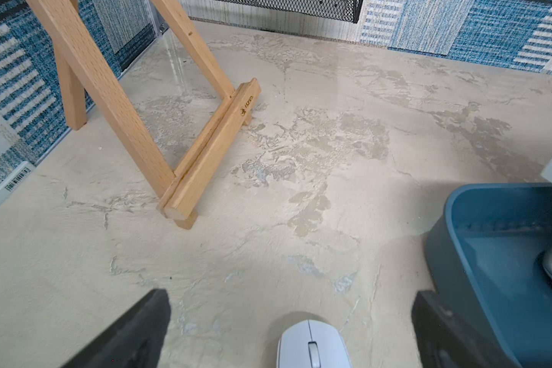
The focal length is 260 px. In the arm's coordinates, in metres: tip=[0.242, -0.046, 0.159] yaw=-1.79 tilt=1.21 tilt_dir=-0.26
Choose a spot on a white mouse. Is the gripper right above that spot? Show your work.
White mouse: pixel (315, 355)
Where the gripper would land: (276, 352)
Offset right in the image ≈ 0.028 m
Offset up in the image ≈ -0.001 m
Image right, in the arm's axes = (cos(yaw), sin(yaw)) = (cos(-1.79), sin(-1.79)) = (-0.217, -0.976)
Image up, in the arm's axes = (-sin(yaw), cos(yaw)) = (0.976, -0.217)
Move = offset right · image right + offset up · image up = 0.028 · (-0.217, -0.976) + (-0.001) · (0.976, -0.217) = (-0.007, -0.027) m
Target = tip + move = (0.242, -0.046) + (-0.007, -0.027) = (0.235, -0.073) m
Distance to move = √((-0.007)² + (-0.027)²) = 0.028 m
Lined up (within 0.02 m)? 0.028 ≥ 0.02, so no
